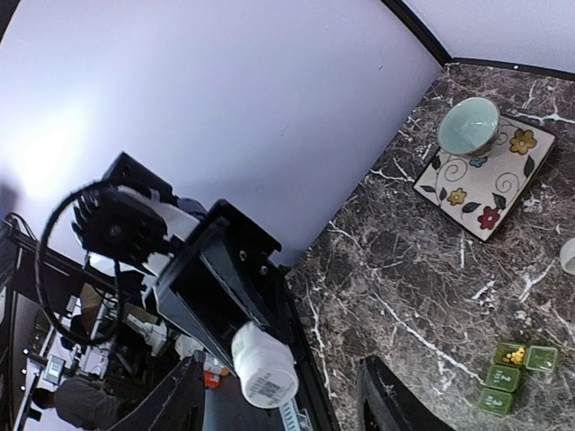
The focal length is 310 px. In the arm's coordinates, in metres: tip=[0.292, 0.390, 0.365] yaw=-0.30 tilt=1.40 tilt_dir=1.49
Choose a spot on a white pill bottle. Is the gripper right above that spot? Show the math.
White pill bottle: pixel (262, 358)
Going straight down, the gripper lands at: (512, 401)
Error right in the picture ≈ -0.032 m
Error up in the picture ≈ 0.018 m
Picture right, in the arm's axes = (cos(yaw), sin(yaw)) = (cos(-0.30), sin(-0.30)) = (0.955, -0.296)
Picture up, in the arm's axes = (-sin(yaw), cos(yaw)) = (0.296, 0.955)
Move = error right · picture right + error up · picture up = -0.032 · (0.955, -0.296) + 0.018 · (0.296, 0.955) = (-0.025, 0.027) m
Target = tip + move = (0.292, 0.390) + (-0.025, 0.027) = (0.267, 0.417) m
Distance to move = √((-0.025)² + 0.027²) = 0.037 m
Lined up (within 0.02 m)? 0.037 ≥ 0.02, so no
